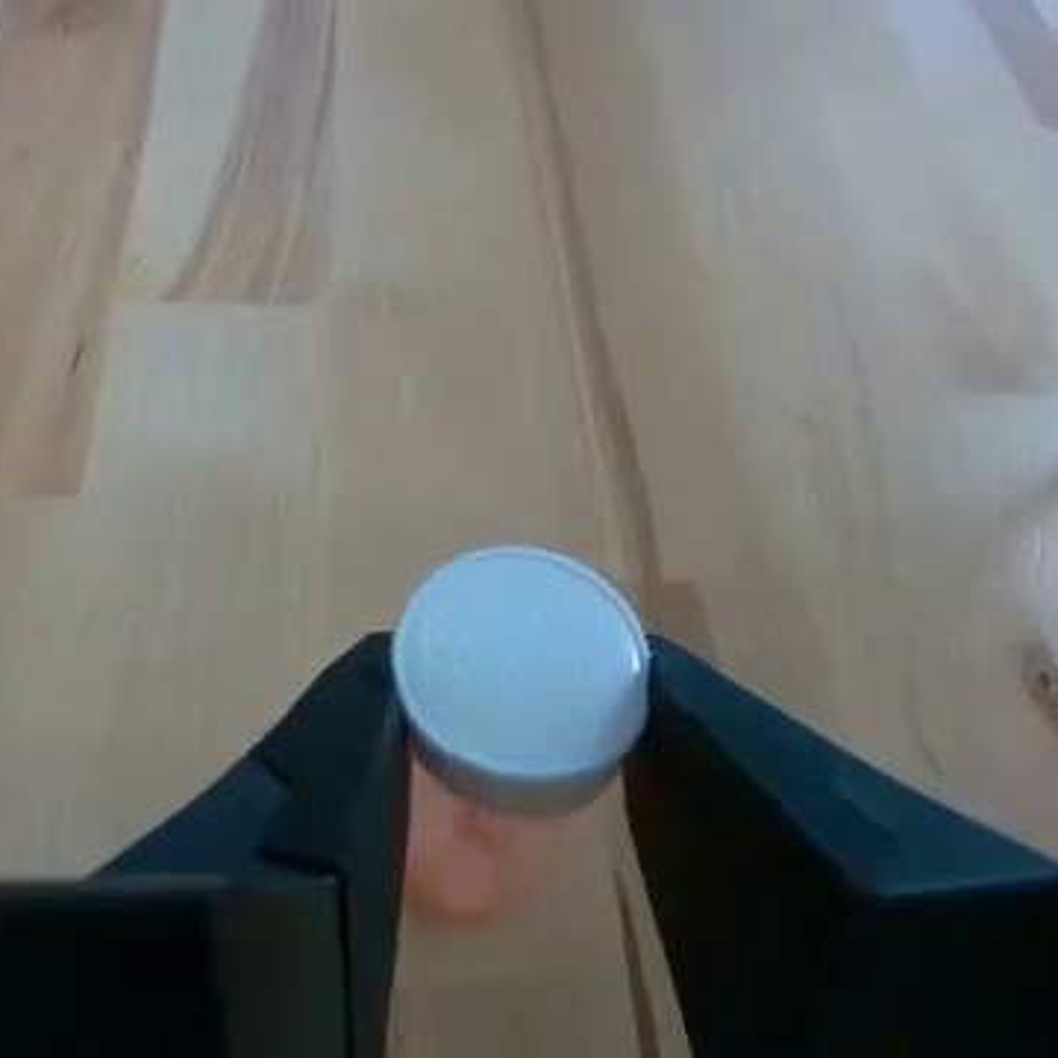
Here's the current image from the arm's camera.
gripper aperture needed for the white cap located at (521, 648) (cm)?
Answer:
Around 2.5 cm across.
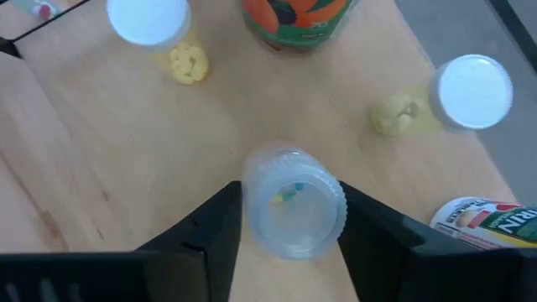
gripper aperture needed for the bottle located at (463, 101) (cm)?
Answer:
Around 2.2 cm across.
